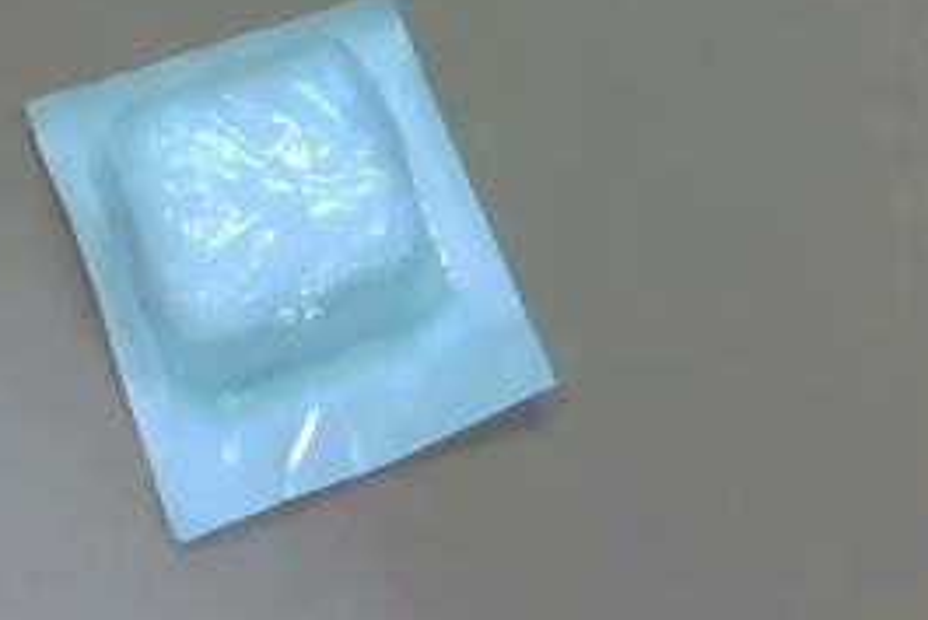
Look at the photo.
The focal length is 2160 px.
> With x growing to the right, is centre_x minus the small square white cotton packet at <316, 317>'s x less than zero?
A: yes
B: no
B
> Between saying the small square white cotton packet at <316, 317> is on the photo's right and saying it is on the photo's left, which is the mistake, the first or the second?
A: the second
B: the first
B
